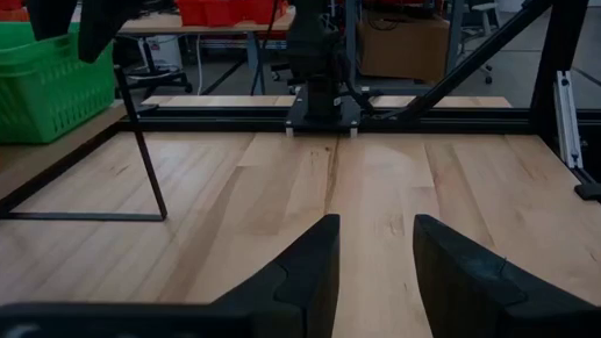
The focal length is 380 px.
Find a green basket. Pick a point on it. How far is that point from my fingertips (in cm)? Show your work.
Where the fingertips would meet: pixel (383, 235), depth ≈ 11.0 cm
Green basket: pixel (50, 90), depth ≈ 27.2 cm
Forward = object depth - fingertip depth = 27.2 - 11.0 = 16.2 cm
Right of the fingertips ≈ -22.8 cm
Down from the fingertips ≈ -7.8 cm
Straight-line distance = sqrt(forward^2 + right^2 + down^2) = sqrt(16.2^2 + (-22.8)^2 + (-7.8)^2) = 29.0 cm
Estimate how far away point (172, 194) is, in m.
0.49
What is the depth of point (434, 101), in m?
0.63
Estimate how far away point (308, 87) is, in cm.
62.6
